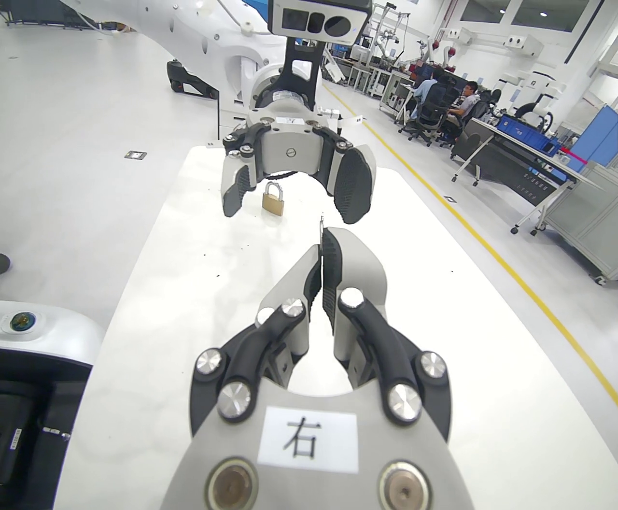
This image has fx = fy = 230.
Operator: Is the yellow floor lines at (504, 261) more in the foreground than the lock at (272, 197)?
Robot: nope
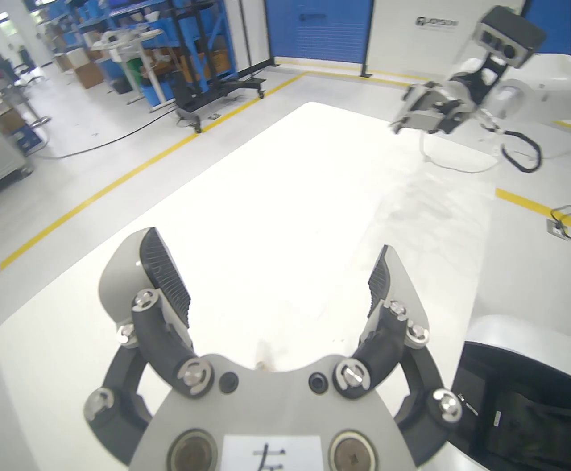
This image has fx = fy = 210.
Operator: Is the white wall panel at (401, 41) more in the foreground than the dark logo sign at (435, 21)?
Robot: nope
